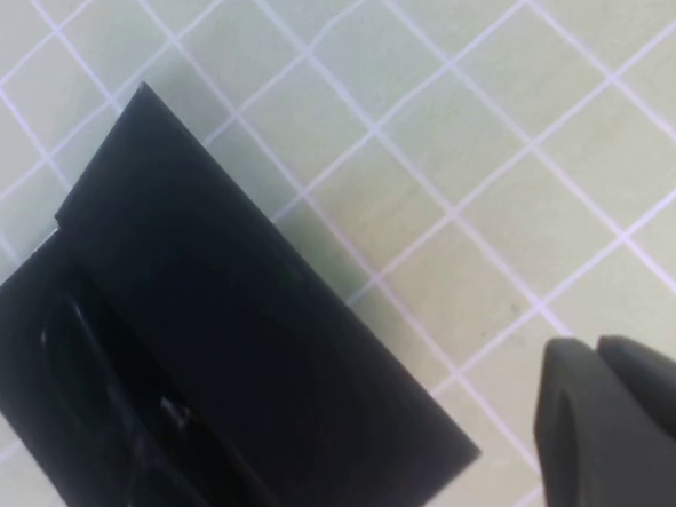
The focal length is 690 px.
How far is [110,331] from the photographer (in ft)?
0.862

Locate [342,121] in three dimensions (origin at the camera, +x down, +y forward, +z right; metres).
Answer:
(-0.061, 0.324, 0.002)

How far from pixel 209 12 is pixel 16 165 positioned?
0.414 ft

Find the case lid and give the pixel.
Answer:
(254, 309)

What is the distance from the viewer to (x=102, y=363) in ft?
0.858

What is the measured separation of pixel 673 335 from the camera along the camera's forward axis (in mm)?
273

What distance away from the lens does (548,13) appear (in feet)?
1.029

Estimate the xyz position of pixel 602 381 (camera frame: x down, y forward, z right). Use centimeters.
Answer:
(1.8, 9.9, 3.7)

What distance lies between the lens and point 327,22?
0.337 m

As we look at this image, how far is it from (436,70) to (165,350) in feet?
0.570

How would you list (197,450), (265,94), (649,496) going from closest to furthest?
(649,496) → (197,450) → (265,94)

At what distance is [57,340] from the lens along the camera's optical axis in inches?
10.47

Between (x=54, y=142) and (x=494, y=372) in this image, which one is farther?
(x=54, y=142)

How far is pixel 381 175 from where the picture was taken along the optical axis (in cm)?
31.4

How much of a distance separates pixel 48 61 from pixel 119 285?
0.558 feet

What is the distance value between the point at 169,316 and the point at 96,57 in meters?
0.176

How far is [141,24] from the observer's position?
14.18 inches

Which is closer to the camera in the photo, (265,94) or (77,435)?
(77,435)
